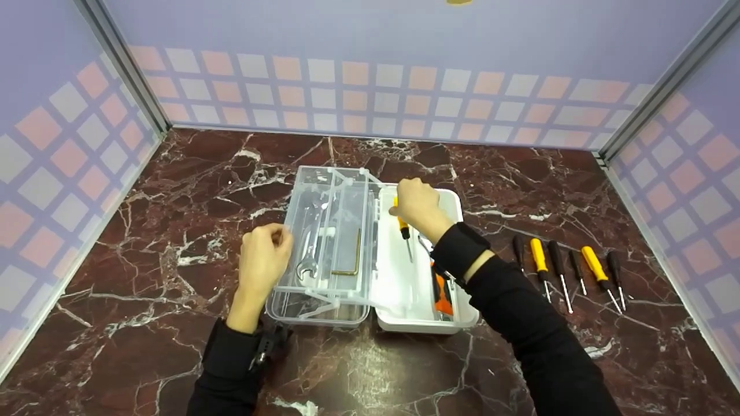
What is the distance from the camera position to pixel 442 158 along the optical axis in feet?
2.51

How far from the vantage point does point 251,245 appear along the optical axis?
0.40 metres

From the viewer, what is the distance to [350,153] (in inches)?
29.76

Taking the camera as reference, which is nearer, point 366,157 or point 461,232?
point 461,232

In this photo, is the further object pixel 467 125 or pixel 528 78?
pixel 467 125

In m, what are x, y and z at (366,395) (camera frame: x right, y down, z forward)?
(-0.010, 0.266, 0.445)

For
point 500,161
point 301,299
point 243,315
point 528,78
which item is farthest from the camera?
point 500,161

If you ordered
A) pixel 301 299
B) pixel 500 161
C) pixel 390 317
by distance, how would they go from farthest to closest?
pixel 500 161, pixel 301 299, pixel 390 317

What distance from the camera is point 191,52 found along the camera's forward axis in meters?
0.67

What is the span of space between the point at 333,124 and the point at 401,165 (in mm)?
220

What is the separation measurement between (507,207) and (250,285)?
55.9 centimetres

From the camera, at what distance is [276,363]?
464 mm

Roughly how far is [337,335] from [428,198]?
0.27 metres

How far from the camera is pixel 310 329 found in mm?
497

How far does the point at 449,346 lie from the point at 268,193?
1.545 ft

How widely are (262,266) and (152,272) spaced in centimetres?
29.5

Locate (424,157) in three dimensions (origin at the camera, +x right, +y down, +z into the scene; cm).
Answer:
(12.9, -14.3, 76.4)

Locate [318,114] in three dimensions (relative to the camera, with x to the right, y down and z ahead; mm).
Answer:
(-141, -257, 786)

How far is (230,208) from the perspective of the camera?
0.63 m

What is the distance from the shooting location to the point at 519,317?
1.121 feet

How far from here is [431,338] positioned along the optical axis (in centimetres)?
50.0

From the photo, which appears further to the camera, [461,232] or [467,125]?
[467,125]

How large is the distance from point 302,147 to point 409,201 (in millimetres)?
410
